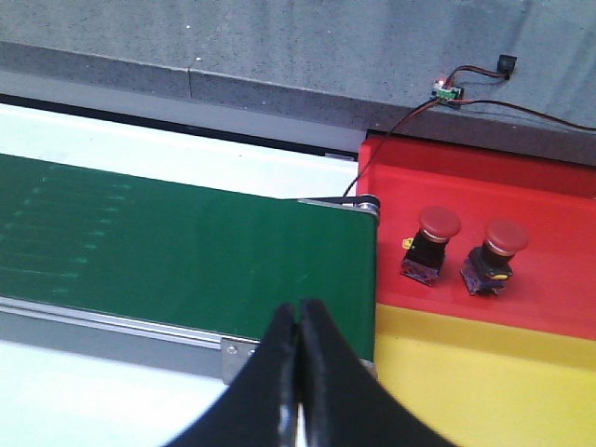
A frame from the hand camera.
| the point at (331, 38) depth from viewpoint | 24.8 inches |
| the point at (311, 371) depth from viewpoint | 3.3 inches |
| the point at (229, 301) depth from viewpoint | 13.8 inches |
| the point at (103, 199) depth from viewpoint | 16.3 inches |
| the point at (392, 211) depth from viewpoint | 21.0 inches |
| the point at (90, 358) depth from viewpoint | 15.1 inches |
